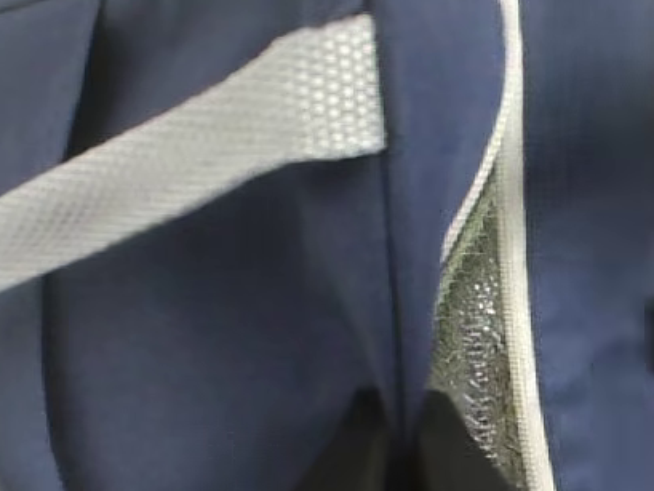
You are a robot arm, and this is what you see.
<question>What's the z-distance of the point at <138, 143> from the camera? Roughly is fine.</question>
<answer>12 centimetres.</answer>
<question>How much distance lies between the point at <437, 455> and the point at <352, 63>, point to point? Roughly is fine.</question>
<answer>5 centimetres.</answer>
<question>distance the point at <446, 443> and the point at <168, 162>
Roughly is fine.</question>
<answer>6 centimetres.</answer>
